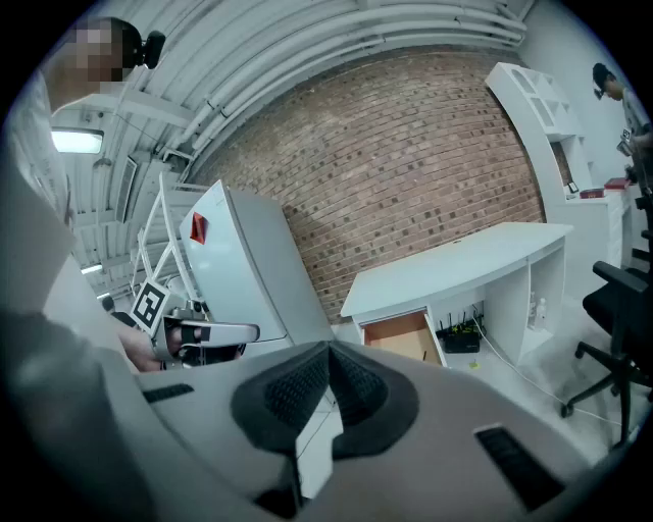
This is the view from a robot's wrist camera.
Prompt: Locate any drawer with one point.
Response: (400, 334)

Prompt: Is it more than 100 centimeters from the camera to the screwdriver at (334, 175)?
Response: I can't tell, because I don't see any screwdriver.

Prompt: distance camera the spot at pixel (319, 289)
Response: 126.5 centimeters

